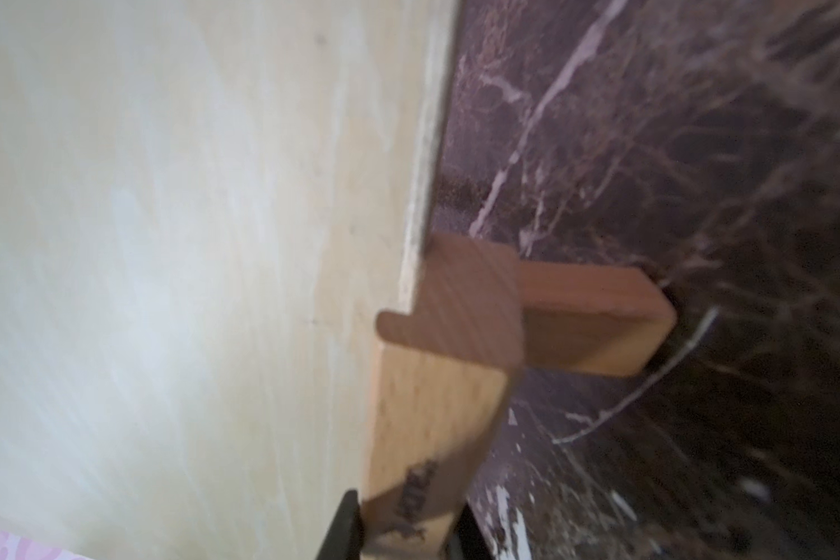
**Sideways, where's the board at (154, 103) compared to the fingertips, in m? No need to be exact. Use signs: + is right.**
-0.04

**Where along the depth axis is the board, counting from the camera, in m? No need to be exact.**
0.05

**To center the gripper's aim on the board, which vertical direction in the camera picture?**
up

